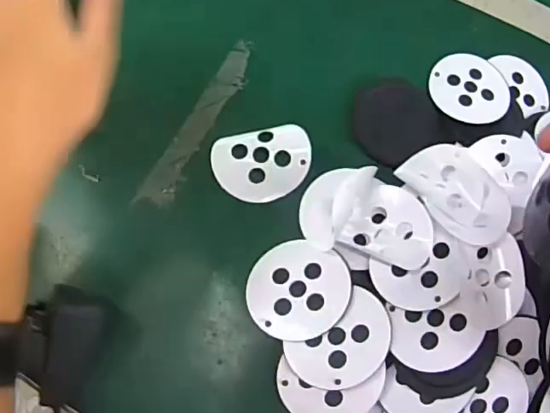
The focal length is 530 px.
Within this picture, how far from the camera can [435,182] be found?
1.072ft

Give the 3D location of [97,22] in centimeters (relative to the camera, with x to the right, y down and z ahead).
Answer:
(-9.0, -9.4, 24.7)

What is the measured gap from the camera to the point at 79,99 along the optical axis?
0.232 metres

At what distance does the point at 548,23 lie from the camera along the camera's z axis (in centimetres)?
38.3

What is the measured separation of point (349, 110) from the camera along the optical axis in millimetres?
353

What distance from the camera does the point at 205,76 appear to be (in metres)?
0.362

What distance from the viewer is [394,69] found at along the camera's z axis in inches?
14.31

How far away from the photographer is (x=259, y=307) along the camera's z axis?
31.2cm

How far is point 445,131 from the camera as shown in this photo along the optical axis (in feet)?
1.136

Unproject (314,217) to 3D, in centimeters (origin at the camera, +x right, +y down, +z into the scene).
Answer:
(2.5, 0.7, 33.0)

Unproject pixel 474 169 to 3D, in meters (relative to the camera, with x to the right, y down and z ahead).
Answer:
(0.128, -0.019, 0.318)

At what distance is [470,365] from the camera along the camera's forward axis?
281mm
